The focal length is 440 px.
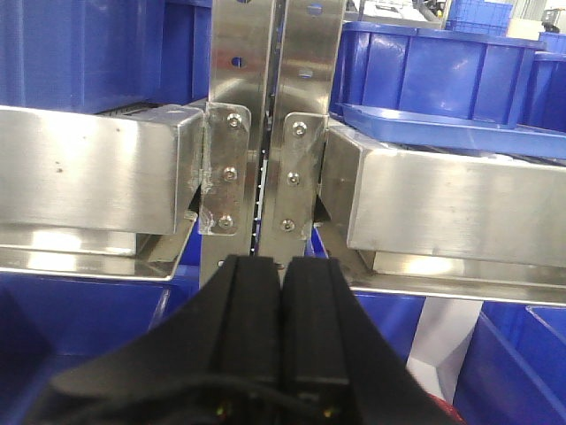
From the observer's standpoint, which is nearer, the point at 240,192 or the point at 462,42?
the point at 240,192

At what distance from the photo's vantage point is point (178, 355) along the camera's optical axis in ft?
0.23

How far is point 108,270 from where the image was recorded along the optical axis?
291 mm

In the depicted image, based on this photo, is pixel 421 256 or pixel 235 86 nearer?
pixel 421 256

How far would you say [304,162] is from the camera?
0.38 metres

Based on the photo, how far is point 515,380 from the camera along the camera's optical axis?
772mm

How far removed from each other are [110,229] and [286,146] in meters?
0.17

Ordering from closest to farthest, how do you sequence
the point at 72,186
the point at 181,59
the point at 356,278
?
the point at 72,186 → the point at 356,278 → the point at 181,59

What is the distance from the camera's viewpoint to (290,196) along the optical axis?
0.39 meters

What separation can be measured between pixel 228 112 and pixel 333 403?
0.998ft

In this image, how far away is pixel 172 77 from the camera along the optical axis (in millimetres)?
699

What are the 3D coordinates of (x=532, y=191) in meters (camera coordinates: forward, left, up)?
(0.274, -0.161, 0.001)

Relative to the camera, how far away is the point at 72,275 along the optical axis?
0.931 feet

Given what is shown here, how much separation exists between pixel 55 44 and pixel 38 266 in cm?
18.8

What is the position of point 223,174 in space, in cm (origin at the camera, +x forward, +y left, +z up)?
(36.4, 4.1, 1.5)

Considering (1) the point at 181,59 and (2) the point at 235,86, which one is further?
(1) the point at 181,59

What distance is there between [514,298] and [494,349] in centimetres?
60.1

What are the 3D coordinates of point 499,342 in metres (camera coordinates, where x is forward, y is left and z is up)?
(0.824, -0.421, -0.279)

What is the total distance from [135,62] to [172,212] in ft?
1.20

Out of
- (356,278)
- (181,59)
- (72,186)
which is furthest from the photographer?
(181,59)

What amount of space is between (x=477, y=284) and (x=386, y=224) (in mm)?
99

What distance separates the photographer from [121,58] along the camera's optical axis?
515 mm

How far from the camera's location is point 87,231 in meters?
0.28
